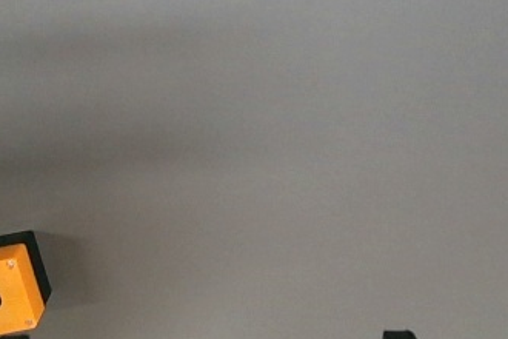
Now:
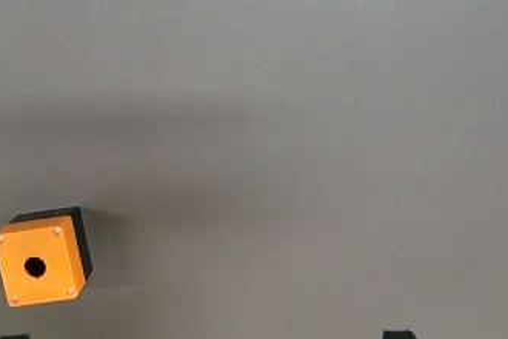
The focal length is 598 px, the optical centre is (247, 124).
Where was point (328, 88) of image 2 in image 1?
[285, 99]
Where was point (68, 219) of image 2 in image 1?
[22, 248]
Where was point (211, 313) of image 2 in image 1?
[176, 326]
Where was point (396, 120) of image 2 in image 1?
[355, 129]
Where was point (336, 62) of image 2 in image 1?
[292, 72]
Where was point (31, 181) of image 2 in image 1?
out of view
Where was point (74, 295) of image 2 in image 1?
[33, 324]
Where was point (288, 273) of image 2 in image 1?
[251, 283]
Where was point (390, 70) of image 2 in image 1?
[348, 78]
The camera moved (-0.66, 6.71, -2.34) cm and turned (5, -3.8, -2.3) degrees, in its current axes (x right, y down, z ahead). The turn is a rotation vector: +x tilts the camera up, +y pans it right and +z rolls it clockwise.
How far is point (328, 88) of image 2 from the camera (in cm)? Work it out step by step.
Same point in image 1: (285, 99)
Lens distortion: small
Without the rotation = (285, 99) rotated by (-5, 3.8, 2.3) degrees = (325, 154)
Shift in y = 154 - 88 = 66 px
Pixels from centre = 154 - 124 = 30 px
Depth = (focal length * move down - pixels from centre * move ahead) / shift = (598 * 6.71 - 30 * (-2.34)) / 66 = (4012.58 - (-70.2)) / 66 = 4082.78 / 66 = 61.9 cm
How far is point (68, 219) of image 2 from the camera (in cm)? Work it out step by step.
Same point in image 1: (22, 248)
Lens distortion: small
Without the rotation = (22, 248) rotated by (-5, 3.8, 2.3) degrees = (56, 292)
Shift in y = 292 - 219 = 73 px
Pixels from centre = 292 - 124 = 168 px
Depth = (focal length * move down - pixels from centre * move ahead) / shift = (598 * 6.71 - 168 * (-2.34)) / 73 = (4012.58 - (-393.12)) / 73 = 4405.7 / 73 = 60.4 cm
